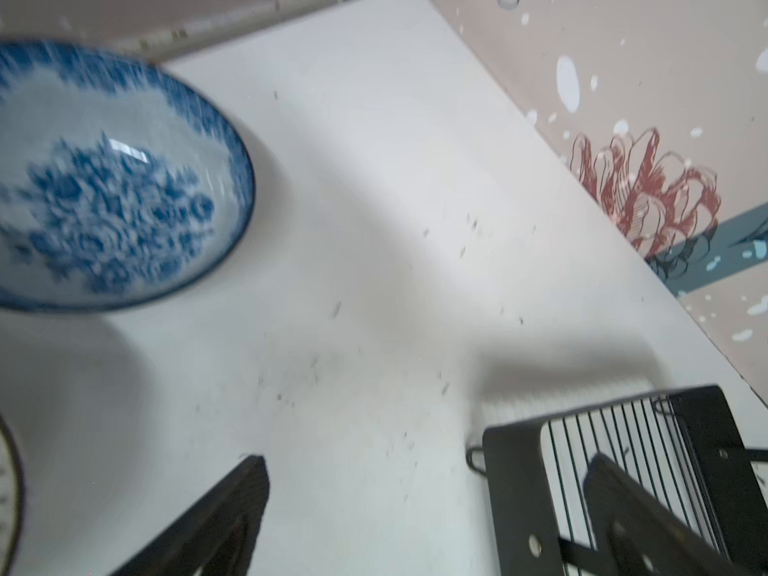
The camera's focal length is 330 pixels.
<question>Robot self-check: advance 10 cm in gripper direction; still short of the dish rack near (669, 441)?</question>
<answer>Yes.</answer>
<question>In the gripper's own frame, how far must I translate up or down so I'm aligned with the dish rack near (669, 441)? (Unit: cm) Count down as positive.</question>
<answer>22.8</answer>
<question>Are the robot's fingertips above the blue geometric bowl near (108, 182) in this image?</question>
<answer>No.</answer>
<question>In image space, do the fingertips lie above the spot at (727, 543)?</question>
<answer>Yes.</answer>
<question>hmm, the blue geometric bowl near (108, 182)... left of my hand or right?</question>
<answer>left</answer>
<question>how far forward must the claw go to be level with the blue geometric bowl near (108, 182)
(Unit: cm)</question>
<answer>11.7</answer>
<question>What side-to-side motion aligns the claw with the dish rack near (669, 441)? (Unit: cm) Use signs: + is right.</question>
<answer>28.0</answer>
